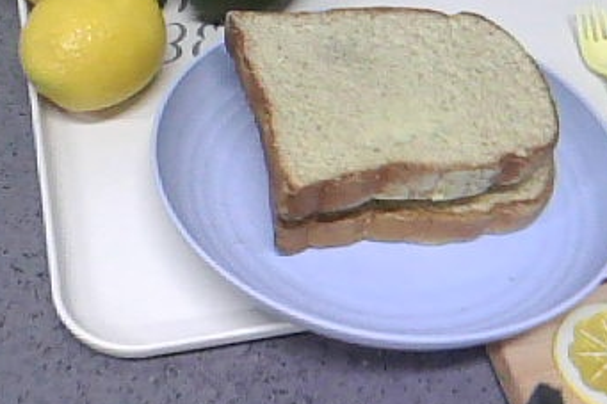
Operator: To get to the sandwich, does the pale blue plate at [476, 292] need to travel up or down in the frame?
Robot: up
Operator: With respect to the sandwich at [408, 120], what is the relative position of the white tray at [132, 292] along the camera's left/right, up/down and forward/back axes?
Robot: left 121 millimetres, down 75 millimetres, forward 4 millimetres
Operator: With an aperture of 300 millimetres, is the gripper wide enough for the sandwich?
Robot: yep
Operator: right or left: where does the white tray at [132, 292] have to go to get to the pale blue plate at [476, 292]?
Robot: right
